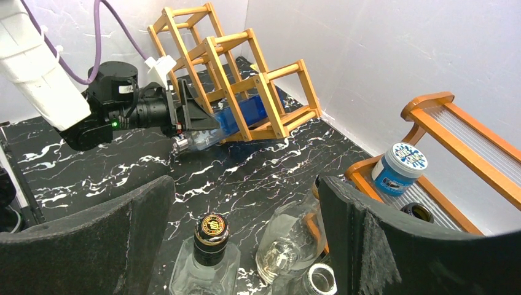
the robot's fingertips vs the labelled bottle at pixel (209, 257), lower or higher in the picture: Higher.
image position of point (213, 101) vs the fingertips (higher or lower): Higher.
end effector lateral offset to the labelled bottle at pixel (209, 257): Left 3.7 cm.
